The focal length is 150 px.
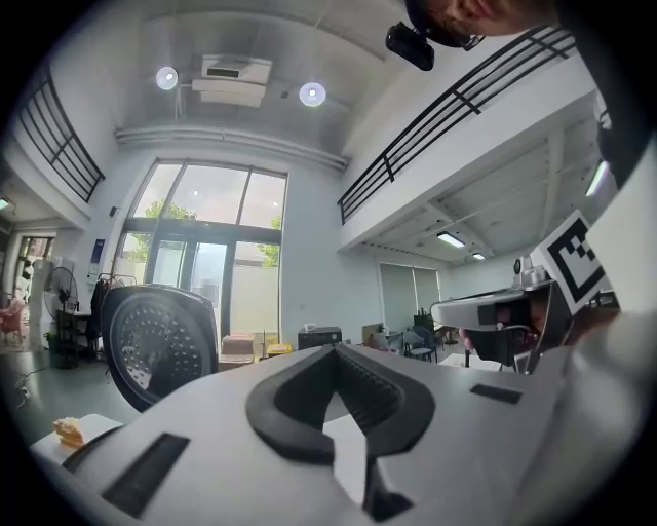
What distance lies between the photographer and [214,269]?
244.7 cm

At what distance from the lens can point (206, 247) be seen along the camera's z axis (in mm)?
2457

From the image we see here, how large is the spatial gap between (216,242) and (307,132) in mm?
3520

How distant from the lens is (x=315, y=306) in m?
2.874

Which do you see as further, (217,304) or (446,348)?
(446,348)

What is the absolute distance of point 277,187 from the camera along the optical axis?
341.1 cm

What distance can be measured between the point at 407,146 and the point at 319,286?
292.1 cm

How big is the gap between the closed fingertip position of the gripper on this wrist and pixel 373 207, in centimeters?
254.8

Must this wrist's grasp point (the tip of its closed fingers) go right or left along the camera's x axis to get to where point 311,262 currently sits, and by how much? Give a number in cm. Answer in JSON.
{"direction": "left", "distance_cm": 40.1}

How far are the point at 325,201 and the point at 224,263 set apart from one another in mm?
2594

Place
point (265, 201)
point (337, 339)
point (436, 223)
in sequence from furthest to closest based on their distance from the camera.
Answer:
point (265, 201) → point (436, 223) → point (337, 339)

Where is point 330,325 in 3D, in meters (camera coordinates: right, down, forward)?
(-0.025, 1.141, 2.895)

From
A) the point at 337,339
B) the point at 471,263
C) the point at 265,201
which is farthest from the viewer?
the point at 471,263

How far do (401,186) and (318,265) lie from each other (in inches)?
80.15

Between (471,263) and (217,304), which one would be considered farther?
(471,263)

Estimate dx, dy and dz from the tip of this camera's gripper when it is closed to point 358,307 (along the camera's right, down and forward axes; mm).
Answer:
(584, 838, 3140)

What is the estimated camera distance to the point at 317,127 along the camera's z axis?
3.139 metres

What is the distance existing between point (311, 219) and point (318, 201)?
0.537 m

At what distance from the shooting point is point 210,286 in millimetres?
2355

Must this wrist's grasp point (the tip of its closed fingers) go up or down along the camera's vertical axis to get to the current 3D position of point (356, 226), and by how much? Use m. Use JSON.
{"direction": "up", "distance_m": 0.781}

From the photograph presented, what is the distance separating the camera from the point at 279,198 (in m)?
3.360

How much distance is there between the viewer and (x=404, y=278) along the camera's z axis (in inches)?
163.65

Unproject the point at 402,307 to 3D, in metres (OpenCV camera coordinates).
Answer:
(1.911, 1.103, 3.850)

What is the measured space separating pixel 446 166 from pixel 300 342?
107.68 inches

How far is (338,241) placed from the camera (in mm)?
3340

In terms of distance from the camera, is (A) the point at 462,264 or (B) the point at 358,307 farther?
(A) the point at 462,264

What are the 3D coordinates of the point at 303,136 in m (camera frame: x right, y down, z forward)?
(-0.742, -3.464, 3.357)
